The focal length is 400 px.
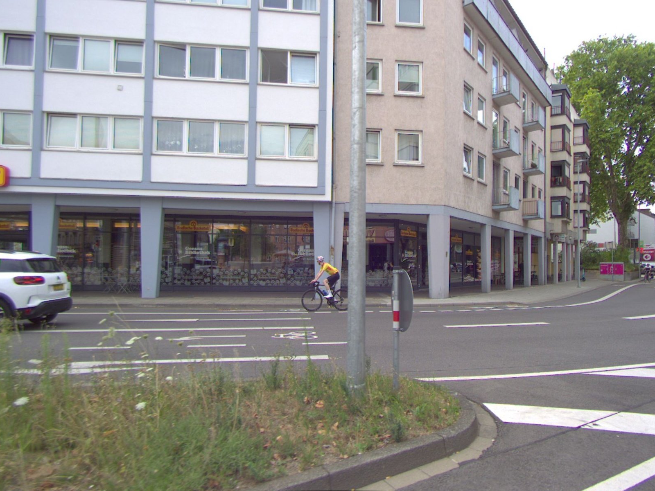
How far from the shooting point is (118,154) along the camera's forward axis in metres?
15.3

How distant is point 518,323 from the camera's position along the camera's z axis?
923 cm

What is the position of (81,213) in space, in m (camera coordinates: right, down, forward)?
(-12.42, -1.53, 20.72)

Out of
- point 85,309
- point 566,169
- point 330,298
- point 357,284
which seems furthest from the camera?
point 566,169

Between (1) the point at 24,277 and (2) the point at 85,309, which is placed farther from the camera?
(2) the point at 85,309

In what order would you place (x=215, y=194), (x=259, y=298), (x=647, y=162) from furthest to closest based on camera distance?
(x=647, y=162)
(x=215, y=194)
(x=259, y=298)

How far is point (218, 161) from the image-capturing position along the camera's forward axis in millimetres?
15556

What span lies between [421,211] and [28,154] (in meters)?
15.0

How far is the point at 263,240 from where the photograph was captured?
25370 millimetres

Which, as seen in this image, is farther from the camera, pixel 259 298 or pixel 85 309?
pixel 259 298

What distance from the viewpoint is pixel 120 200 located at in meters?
15.7

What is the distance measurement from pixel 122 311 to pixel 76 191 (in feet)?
22.2

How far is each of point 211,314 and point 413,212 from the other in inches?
395

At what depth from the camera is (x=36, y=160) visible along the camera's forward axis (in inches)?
592

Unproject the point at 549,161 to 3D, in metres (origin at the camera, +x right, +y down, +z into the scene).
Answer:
(17.15, -6.19, 30.64)

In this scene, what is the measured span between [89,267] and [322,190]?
8633mm

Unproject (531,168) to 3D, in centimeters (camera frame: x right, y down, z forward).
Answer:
(1270, -459, 2473)

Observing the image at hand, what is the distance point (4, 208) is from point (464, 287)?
22.8 m

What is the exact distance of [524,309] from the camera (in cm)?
1227

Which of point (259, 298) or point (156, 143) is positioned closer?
point (259, 298)

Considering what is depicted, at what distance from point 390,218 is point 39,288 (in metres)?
14.4

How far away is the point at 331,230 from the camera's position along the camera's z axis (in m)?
16.1

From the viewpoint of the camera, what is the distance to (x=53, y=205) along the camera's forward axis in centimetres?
1554
